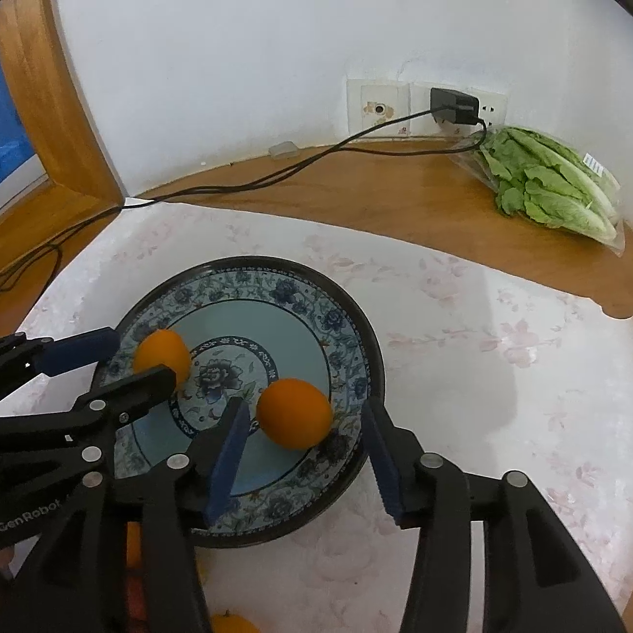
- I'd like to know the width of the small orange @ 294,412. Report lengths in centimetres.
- 3.4 centimetres
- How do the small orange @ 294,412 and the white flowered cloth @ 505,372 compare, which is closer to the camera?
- the small orange
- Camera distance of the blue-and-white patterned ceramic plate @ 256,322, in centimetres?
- 18.6 centimetres
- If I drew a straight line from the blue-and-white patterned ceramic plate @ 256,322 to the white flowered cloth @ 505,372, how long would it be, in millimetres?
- 157 millimetres
